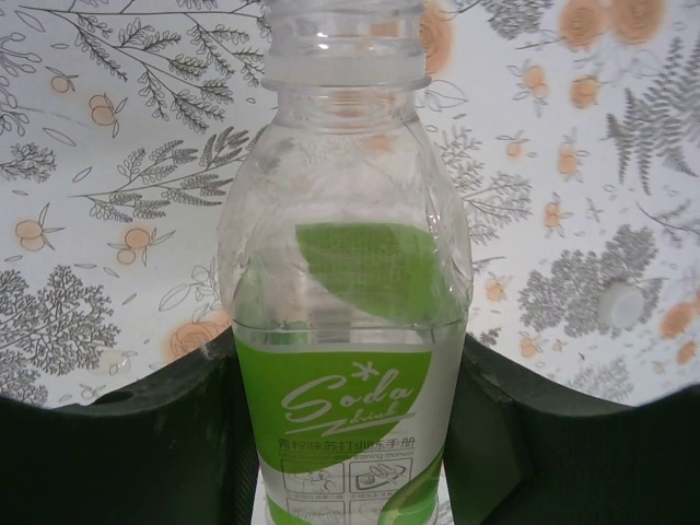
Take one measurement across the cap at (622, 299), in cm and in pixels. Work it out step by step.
True size ≈ 3.7 cm
Edges: (617, 329), (625, 283)
Size in pixels = √((625 - 617)² + (329 - 283)²) = 47 px
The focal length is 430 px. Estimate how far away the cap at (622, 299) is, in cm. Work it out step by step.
Depth = focal length × true size / size in pixels = 430 × 3.7 / 47 = 33.9 cm
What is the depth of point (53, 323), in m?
0.219
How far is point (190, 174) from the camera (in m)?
0.217
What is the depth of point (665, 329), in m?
0.346
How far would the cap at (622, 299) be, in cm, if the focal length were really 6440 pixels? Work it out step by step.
Depth = focal length × true size / size in pixels = 6440 × 3.7 / 47 = 507.0 cm
